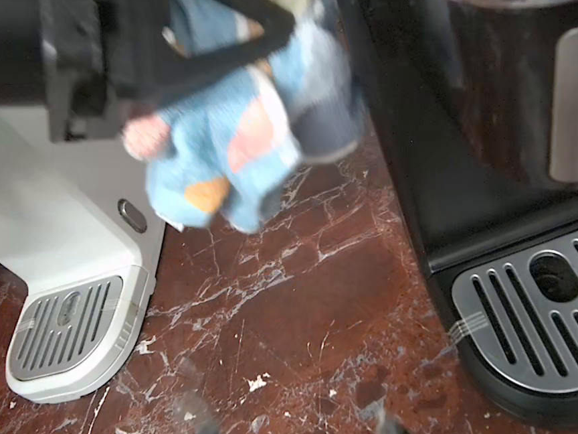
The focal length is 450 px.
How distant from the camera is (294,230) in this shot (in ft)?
1.169

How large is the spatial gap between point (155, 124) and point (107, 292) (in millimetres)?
231

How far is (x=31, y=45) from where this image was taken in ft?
0.478

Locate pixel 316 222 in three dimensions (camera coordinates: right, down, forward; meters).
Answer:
(0.022, 0.003, 0.352)

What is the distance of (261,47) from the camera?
0.190m

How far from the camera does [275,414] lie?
281mm

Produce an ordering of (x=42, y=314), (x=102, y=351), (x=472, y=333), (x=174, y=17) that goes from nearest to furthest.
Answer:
(x=174, y=17)
(x=472, y=333)
(x=102, y=351)
(x=42, y=314)

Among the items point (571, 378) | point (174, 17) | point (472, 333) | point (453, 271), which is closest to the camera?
point (174, 17)

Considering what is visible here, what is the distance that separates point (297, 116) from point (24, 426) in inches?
12.71

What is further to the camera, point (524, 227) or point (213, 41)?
point (524, 227)

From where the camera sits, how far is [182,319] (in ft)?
1.157

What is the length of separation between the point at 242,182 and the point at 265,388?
169 mm

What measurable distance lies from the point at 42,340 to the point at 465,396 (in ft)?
1.062

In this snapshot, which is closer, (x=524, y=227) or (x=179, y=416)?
(x=524, y=227)

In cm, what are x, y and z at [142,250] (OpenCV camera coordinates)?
(-12.2, 2.5, 38.1)

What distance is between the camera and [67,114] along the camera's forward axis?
0.165 meters

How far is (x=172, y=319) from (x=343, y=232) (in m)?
0.147

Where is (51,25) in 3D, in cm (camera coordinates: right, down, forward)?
(-6.6, -5.0, 12.4)

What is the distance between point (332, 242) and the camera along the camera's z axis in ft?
1.098

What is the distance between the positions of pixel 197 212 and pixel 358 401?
0.466ft

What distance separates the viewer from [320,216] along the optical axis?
0.354 metres

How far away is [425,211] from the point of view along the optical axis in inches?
10.10
